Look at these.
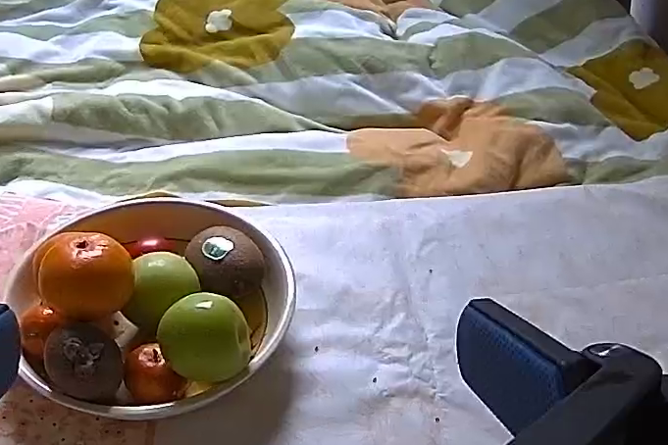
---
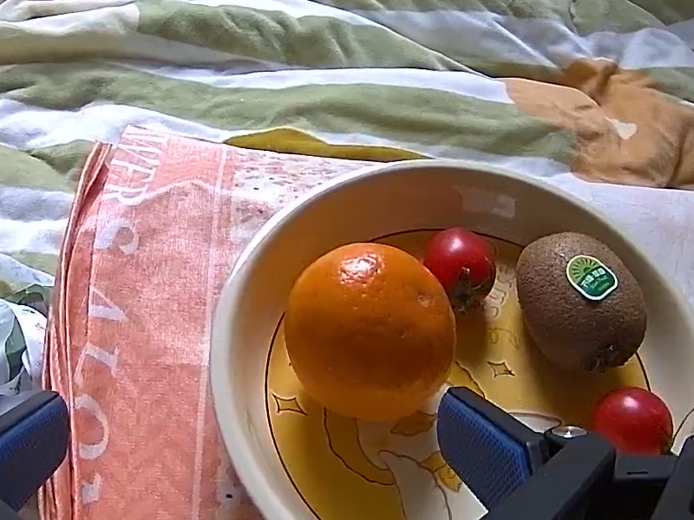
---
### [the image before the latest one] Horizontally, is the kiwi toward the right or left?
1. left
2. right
1. left

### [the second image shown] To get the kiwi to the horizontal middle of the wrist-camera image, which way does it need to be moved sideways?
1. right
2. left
2. left

